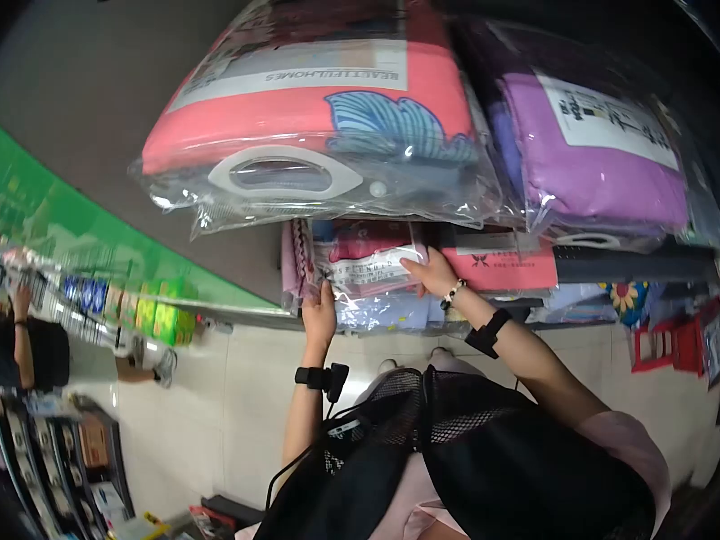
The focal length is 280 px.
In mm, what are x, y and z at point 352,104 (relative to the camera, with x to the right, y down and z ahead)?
(-5, -106, 154)

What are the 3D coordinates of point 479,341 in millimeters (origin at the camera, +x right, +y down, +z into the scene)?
(194, 116, 410)

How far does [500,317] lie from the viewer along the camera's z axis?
1.215ft

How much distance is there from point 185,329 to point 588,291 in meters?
1.725

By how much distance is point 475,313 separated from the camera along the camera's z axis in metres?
0.398

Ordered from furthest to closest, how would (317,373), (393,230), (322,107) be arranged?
(393,230) > (317,373) > (322,107)

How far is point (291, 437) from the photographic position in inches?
13.97

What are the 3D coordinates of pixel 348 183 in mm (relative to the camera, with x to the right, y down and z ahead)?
(-8, -56, 174)

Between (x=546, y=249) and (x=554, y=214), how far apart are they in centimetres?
39.0

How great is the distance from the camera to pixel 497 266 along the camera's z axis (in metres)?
0.507

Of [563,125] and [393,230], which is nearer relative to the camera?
[563,125]

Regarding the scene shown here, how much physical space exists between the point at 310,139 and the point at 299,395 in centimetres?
36.6

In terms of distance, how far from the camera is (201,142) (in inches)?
6.32

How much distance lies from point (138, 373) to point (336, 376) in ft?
4.516

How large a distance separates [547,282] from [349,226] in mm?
439

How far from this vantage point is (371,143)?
0.512 feet

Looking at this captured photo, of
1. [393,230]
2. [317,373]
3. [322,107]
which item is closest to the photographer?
[322,107]

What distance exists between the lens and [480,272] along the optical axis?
50.9 centimetres

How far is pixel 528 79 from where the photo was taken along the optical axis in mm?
183

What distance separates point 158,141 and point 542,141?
320 millimetres

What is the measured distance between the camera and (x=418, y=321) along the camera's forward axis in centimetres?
84.5

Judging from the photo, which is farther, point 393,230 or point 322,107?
point 393,230
